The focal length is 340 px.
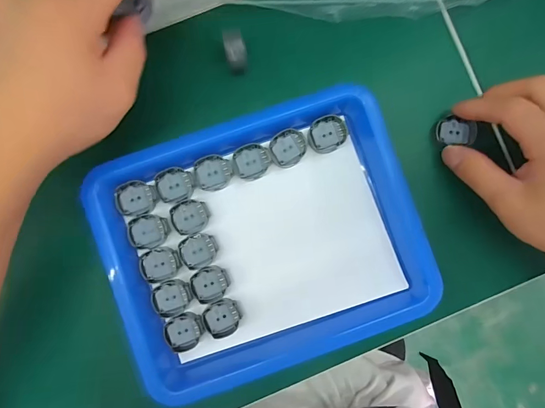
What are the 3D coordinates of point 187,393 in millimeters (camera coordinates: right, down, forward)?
(-59, 131, 231)

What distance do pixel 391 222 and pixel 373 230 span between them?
1.6 centimetres

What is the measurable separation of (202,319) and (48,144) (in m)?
0.151

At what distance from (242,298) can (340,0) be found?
0.790ft

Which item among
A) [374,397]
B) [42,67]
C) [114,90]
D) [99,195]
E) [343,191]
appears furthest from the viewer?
[374,397]

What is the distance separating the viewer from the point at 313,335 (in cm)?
25.7

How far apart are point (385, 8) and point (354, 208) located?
0.517 feet

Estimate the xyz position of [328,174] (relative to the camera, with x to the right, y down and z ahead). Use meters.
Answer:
(0.043, -0.022, 0.265)

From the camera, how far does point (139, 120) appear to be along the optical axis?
27.4 centimetres

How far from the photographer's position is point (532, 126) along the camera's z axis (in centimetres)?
21.4

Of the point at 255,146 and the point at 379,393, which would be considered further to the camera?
the point at 379,393

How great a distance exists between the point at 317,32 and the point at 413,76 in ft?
0.314

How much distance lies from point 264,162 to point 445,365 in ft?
3.209

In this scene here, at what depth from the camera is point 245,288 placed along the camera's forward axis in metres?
0.255

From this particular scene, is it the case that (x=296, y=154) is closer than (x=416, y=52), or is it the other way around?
(x=296, y=154)

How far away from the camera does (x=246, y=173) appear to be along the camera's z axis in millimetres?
255

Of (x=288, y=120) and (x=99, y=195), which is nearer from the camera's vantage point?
(x=99, y=195)

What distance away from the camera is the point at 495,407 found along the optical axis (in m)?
0.988

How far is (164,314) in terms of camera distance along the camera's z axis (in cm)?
24.7

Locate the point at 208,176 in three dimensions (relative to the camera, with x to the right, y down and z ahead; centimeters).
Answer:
(-4.7, -2.0, 25.2)

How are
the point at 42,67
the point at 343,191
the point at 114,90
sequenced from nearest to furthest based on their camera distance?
the point at 42,67, the point at 114,90, the point at 343,191

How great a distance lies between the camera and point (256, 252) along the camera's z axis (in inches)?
10.16

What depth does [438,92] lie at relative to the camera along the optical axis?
0.307 meters
